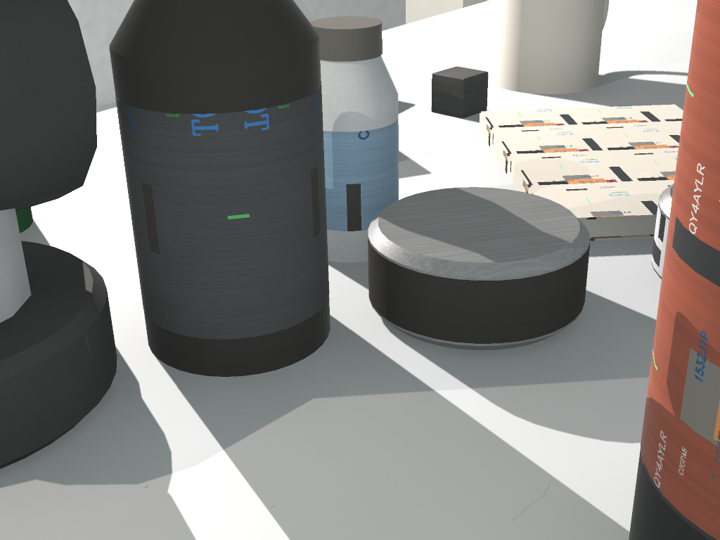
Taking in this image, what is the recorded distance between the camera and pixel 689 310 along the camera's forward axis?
183mm

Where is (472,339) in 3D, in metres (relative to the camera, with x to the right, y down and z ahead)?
(0.040, 0.025, 0.335)

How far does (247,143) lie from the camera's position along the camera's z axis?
0.29 metres

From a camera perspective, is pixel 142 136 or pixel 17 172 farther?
pixel 142 136

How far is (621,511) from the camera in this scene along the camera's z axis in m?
0.26

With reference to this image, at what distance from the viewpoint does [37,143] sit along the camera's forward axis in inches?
10.82

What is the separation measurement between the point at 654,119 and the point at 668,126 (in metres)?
0.02

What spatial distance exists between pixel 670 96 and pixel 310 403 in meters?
0.45

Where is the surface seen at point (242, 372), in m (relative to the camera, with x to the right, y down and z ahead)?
(-0.041, 0.036, 0.328)

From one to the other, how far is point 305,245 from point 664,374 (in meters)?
0.15

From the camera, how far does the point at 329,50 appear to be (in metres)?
0.38

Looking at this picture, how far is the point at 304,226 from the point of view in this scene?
0.32 metres

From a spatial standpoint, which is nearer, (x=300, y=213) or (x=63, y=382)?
(x=63, y=382)

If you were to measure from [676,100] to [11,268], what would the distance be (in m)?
0.49

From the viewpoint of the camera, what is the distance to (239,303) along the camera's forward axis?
0.32 meters

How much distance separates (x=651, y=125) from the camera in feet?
1.82

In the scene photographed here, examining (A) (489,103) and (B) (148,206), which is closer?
(B) (148,206)

